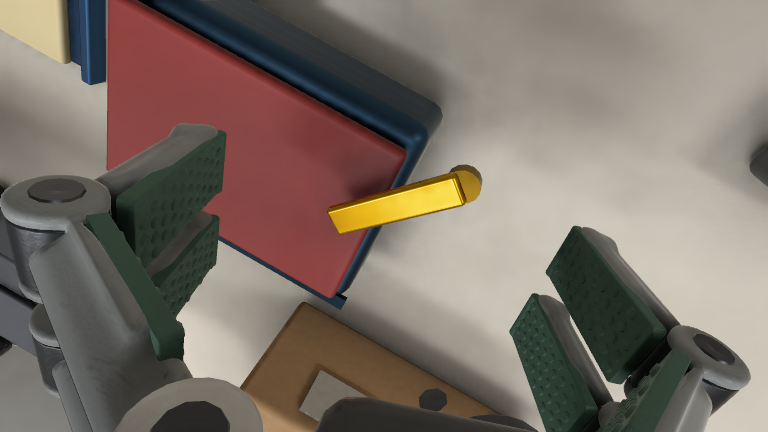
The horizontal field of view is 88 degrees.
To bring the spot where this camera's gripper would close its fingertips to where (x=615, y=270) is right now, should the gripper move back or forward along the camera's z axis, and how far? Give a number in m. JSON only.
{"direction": "back", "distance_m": 0.026}

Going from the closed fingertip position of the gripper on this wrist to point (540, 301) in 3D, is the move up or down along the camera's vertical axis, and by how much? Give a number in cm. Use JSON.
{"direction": "down", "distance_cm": 2.1}

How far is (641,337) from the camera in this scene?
9.3 cm

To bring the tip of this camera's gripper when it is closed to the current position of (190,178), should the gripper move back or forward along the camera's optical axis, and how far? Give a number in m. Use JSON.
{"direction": "back", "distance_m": 0.036}

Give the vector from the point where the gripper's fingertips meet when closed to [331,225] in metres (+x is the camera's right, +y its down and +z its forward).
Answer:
(-0.027, -0.005, 0.061)

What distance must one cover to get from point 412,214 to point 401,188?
0.01m

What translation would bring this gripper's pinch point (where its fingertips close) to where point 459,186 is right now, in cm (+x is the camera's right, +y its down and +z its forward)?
(2.7, -2.1, 1.3)

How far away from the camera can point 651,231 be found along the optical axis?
0.21 metres

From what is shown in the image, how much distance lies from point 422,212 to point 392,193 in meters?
0.01

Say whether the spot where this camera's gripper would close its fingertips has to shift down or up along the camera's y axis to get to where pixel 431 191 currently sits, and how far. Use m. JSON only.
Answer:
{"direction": "up", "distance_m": 0.019}

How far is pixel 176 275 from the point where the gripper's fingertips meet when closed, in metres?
0.06

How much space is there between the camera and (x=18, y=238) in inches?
2.72

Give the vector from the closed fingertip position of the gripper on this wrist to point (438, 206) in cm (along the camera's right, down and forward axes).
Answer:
(2.0, -1.3, 1.9)

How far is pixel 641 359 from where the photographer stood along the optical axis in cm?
9.5

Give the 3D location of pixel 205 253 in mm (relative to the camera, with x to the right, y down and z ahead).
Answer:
(-58, 12, 128)

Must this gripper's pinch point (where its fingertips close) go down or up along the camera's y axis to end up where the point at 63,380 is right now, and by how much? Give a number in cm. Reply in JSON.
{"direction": "down", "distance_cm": 2.4}

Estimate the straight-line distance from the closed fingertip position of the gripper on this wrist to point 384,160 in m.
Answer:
0.05

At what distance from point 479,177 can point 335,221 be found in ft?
0.21

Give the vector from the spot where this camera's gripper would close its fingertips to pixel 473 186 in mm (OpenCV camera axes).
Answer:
(33, -21, 13)

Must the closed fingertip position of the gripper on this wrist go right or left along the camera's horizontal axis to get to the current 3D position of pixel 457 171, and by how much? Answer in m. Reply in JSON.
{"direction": "right", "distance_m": 0.027}
